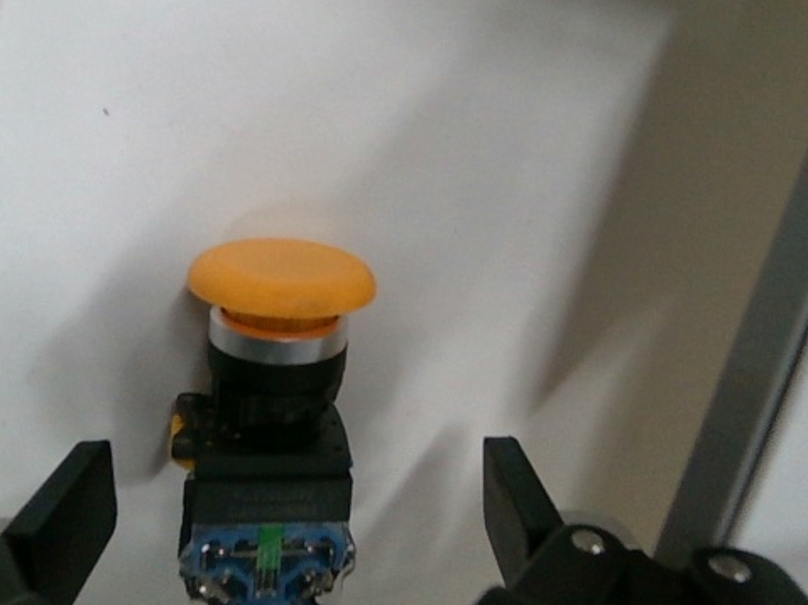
(1) Give the up/down error between the gripper's forward axis and the yellow-capped button located at (286,286), measured in the wrist camera view. Write numbers in words.
Solution: five centimetres up
